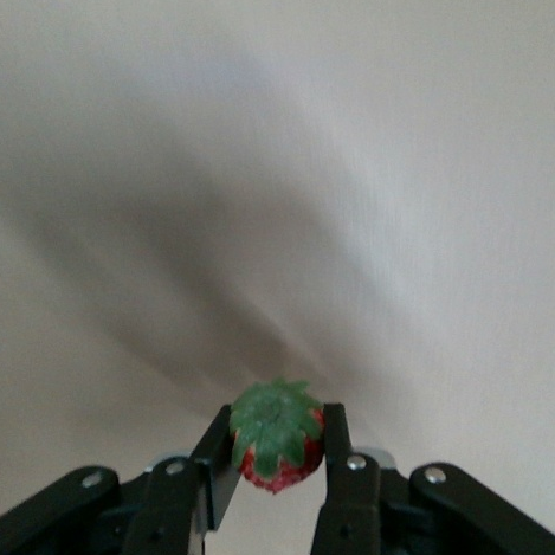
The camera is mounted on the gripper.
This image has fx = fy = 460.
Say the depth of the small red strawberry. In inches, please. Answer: 4.7 in
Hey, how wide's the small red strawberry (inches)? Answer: 1.0 in
